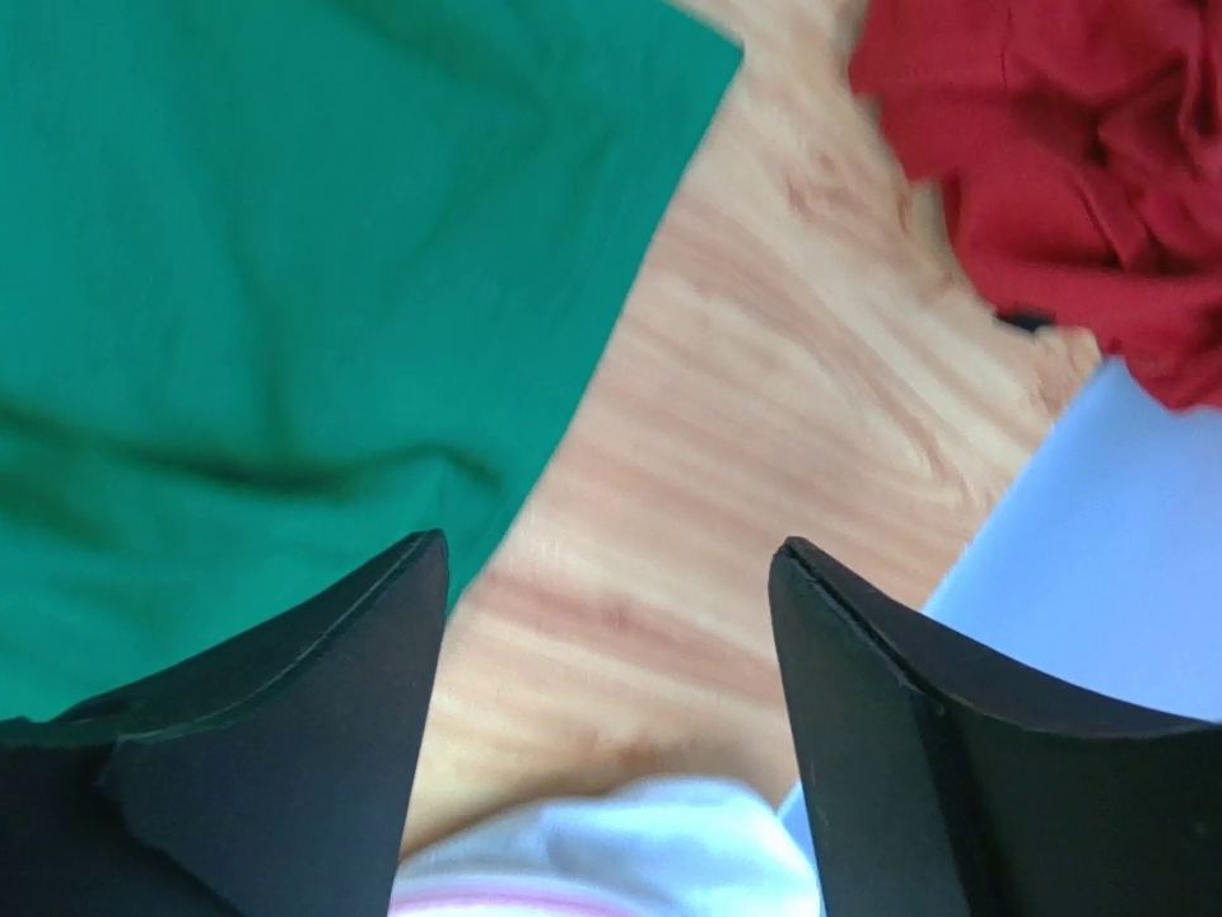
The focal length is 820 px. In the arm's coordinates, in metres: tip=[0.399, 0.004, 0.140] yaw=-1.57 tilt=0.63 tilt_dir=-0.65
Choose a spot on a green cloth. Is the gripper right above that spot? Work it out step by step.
Green cloth: at (227, 237)
Going straight down, the gripper lands at: (453, 376)
Error right in the image: about -0.057 m
Error up in the image: about 0.045 m
Image right, in the arm's axes = (cos(yaw), sin(yaw)) = (cos(-1.57), sin(-1.57)) = (0.001, -1.000)
Image up, in the arm's axes = (-sin(yaw), cos(yaw)) = (1.000, 0.001)
Move = error right * image right + error up * image up = -0.057 * (0.001, -1.000) + 0.045 * (1.000, 0.001) = (0.045, 0.057) m
Target = tip + move = (0.399, 0.004) + (0.045, 0.057) = (0.444, 0.061) m
Distance to move = sqrt(0.045^2 + 0.057^2) = 0.073 m
Lined up (within 0.02 m)? 0.073 >= 0.02, so no
